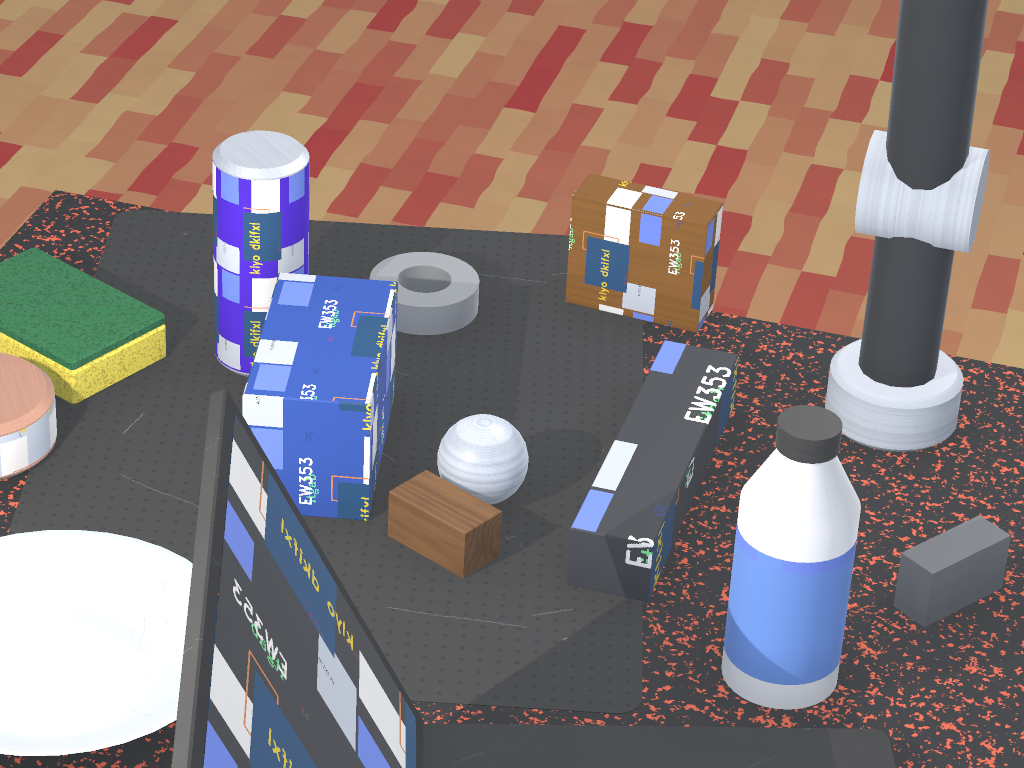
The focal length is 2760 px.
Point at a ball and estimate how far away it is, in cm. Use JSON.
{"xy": [483, 457], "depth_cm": 143.5}
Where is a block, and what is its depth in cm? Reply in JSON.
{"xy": [951, 570], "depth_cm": 138.6}
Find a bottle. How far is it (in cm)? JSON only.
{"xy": [792, 567], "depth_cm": 128.8}
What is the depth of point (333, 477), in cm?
143.5
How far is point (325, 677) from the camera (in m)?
1.172
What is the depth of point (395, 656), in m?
1.354
